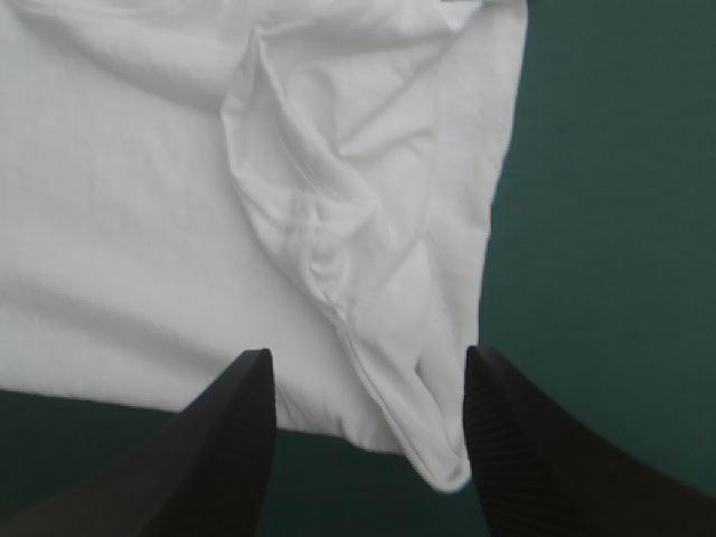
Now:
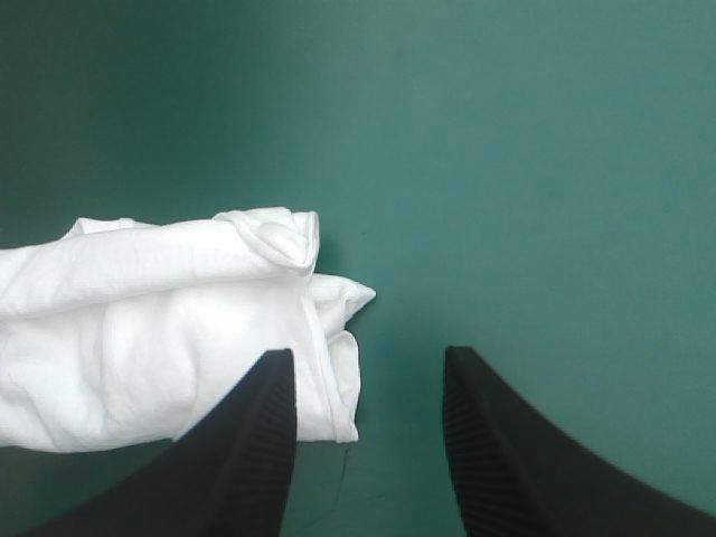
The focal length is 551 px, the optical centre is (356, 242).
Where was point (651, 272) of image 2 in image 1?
out of view
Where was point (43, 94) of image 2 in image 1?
out of view
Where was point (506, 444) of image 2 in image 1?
on the gripper
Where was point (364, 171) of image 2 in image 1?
out of view
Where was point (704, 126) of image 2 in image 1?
out of view
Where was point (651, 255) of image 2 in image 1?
out of view
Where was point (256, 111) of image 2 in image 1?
out of view
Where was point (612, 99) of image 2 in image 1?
out of view
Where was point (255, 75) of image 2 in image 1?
out of view
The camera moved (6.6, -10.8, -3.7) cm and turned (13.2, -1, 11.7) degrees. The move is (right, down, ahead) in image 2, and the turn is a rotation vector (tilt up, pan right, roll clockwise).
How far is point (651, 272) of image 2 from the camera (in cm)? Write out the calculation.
In image 1: out of view, so can't triangulate
Depth by eye ~ 29.8 cm
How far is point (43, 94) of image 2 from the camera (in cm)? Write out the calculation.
In image 1: out of view, so can't triangulate
Depth by eye ~ 34.5 cm
